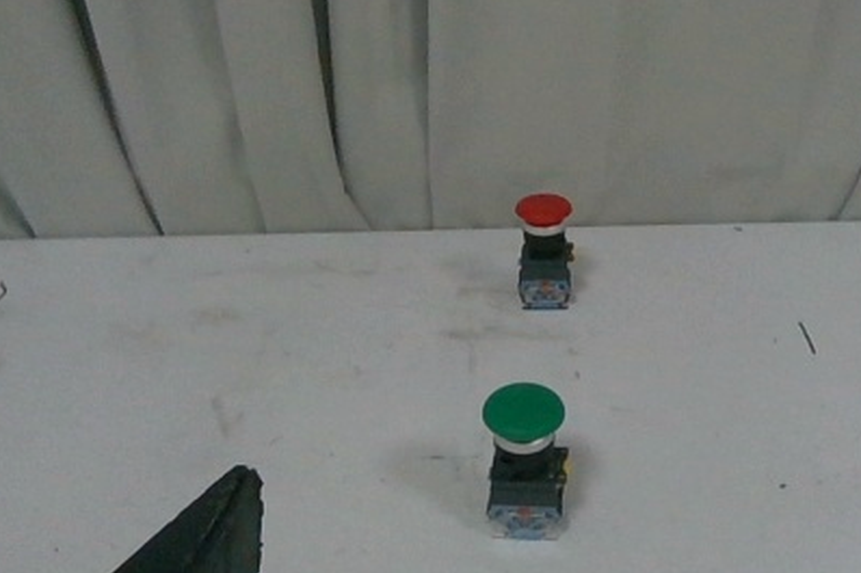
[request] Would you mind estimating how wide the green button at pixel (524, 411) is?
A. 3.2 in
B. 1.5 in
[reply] B
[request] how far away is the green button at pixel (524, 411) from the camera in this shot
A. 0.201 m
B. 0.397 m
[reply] B
